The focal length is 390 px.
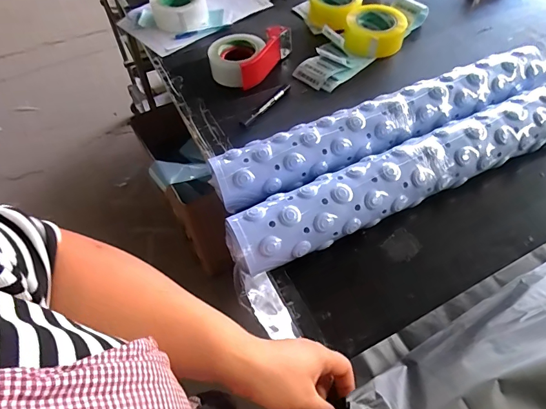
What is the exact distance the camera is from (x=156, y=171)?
119.9cm

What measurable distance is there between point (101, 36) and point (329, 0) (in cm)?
182.3

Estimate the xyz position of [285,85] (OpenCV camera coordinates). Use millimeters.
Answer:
(24, -231, 752)

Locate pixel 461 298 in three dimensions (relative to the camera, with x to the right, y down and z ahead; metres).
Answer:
(0.235, 0.117, 0.484)

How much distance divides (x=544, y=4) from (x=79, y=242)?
43.99 inches

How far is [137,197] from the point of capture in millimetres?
1682

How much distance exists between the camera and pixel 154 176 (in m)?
1.142

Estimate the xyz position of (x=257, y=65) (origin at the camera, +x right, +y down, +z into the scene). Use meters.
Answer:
(-0.029, -0.265, 0.737)

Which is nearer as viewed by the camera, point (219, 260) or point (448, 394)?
point (448, 394)

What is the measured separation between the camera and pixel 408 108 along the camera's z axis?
60.5 centimetres

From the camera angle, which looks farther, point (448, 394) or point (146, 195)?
point (146, 195)

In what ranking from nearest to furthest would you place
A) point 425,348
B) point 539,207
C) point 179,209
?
point 425,348 → point 539,207 → point 179,209

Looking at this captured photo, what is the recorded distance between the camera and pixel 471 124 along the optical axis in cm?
57.7

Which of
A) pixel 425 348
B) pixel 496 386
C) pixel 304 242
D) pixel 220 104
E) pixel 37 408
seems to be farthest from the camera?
pixel 220 104

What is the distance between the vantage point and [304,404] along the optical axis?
14.00 inches

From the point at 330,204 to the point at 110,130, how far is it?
71.48 inches

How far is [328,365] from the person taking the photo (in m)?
0.389

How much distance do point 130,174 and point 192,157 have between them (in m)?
0.614

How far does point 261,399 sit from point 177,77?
0.635 m

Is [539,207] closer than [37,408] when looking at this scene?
No

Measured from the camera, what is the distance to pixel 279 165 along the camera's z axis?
0.552m

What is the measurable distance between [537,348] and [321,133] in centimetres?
36.6

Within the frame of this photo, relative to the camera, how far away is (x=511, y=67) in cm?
65.4
